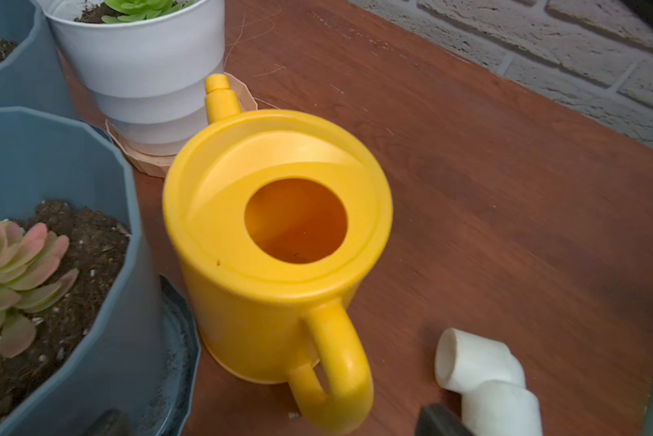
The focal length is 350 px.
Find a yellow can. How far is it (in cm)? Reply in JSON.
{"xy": [261, 183], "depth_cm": 14.6}
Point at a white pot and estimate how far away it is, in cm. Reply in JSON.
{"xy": [142, 64], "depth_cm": 21.9}
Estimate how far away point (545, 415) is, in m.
0.207
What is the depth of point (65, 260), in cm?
15.9
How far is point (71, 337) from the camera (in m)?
0.142
